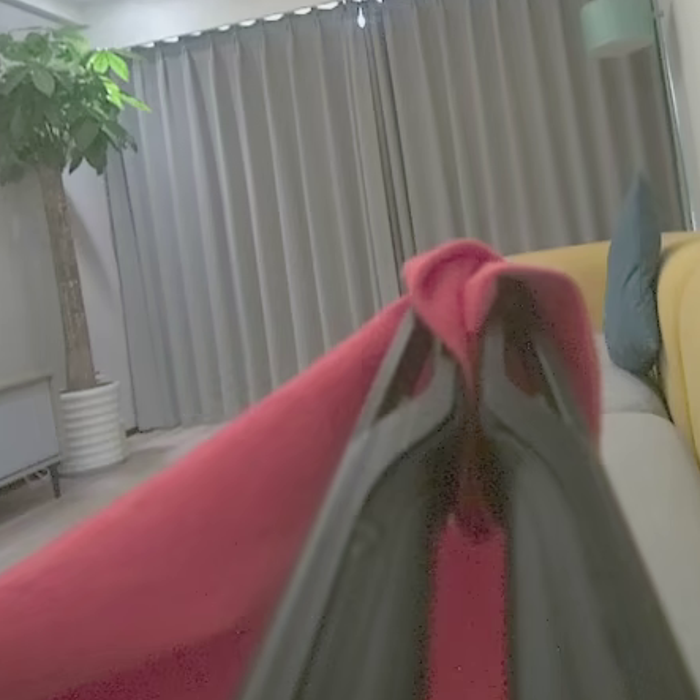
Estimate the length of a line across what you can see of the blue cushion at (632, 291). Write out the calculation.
True size ≈ 45.9 cm
Opposite edges: (632, 188), (632, 372)
Apparent size = 372 − 188 = 184 px
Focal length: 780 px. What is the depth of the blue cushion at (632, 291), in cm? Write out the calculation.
Distance = focal length × true size ÷ apparent size = 780 × 45.9 ÷ 184 = 194.6 cm
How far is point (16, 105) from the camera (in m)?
3.229
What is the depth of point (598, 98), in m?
3.779
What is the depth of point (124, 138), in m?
3.472
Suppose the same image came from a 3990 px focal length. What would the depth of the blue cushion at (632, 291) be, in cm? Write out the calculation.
Distance = focal length × true size ÷ apparent size = 3990 × 45.9 ÷ 184 = 995.3 cm
